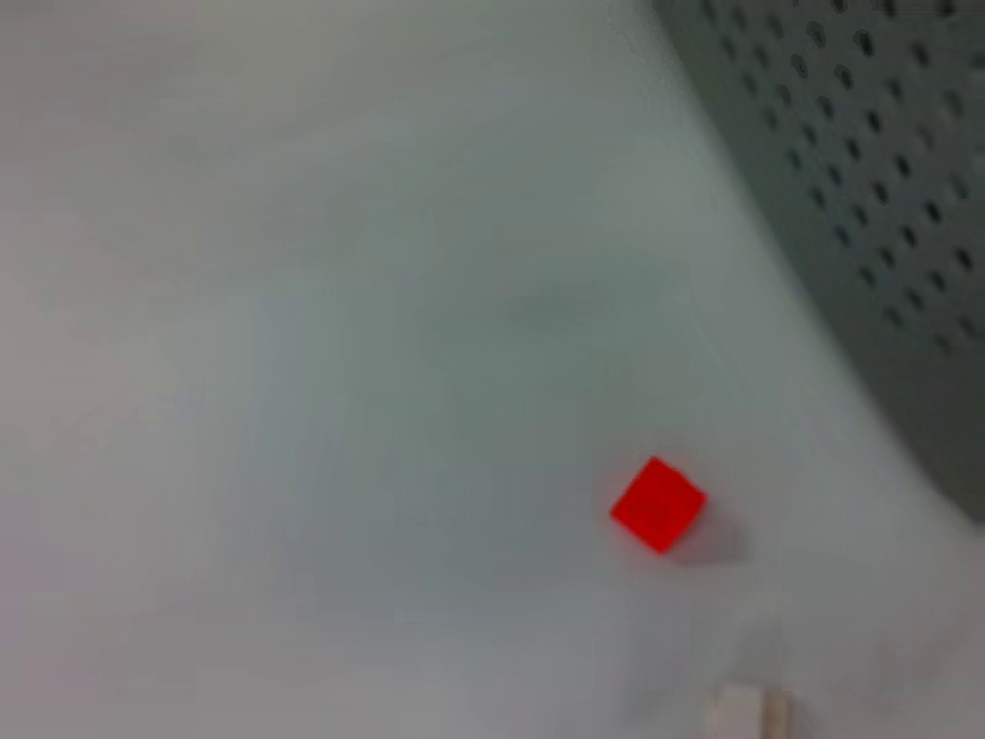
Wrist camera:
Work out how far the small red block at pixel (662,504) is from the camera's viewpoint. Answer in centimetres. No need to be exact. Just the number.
22
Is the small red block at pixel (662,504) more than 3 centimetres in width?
No
